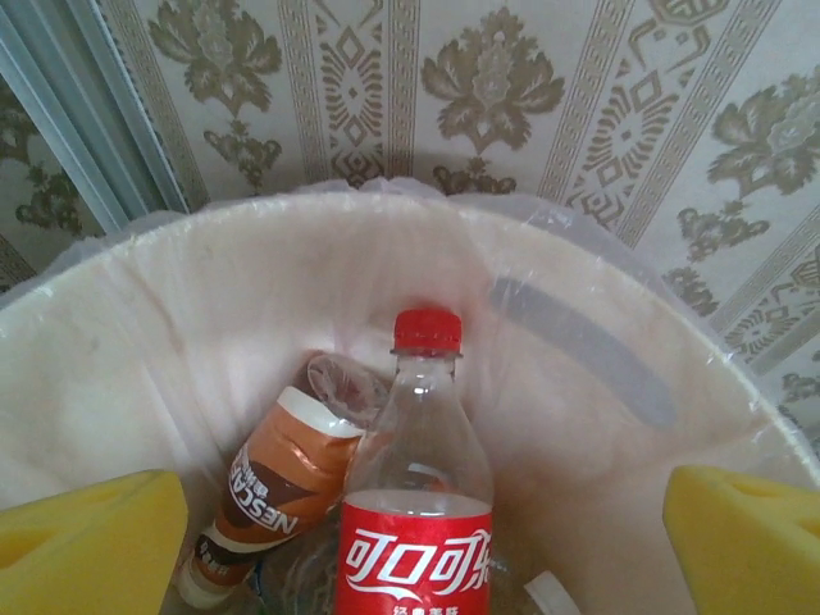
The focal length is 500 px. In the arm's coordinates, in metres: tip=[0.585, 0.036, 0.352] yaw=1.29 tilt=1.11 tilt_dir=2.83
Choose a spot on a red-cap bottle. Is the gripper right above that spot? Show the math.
Red-cap bottle: pixel (417, 509)
Spot straight below the gripper: (406, 580)
Gap right in the image ≈ 0.004 m
Gap up in the image ≈ 0.023 m
Image right, in the arm's axes = (cos(yaw), sin(yaw)) = (cos(1.29), sin(1.29)) = (0.277, 0.961)
Image up, in the arm's axes = (-sin(yaw), cos(yaw)) = (-0.961, 0.277)
Move = gap right × image right + gap up × image up = 0.004 × (0.277, 0.961) + 0.023 × (-0.961, 0.277) = (-0.021, 0.010) m
Goal = tip + move = (0.585, 0.036) + (-0.021, 0.010) = (0.564, 0.046) m
Distance to move = √((-0.021)² + 0.010²) = 0.023 m
Lined up (within 0.02 m)? 0.023 ≥ 0.02, so no
